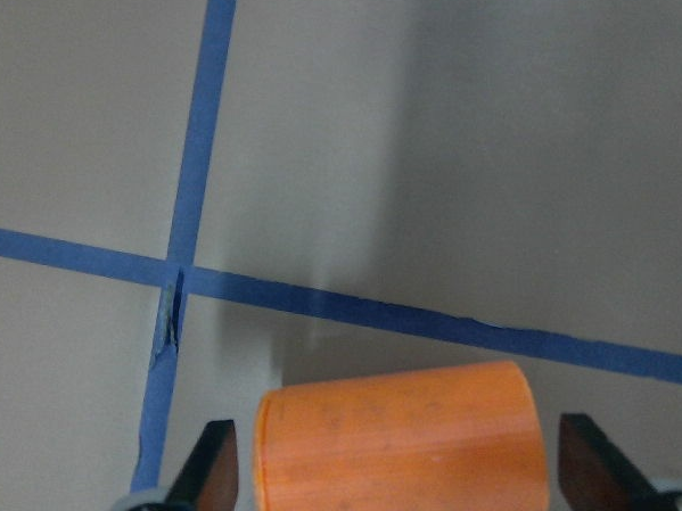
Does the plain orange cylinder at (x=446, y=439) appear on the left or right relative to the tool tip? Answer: Right.
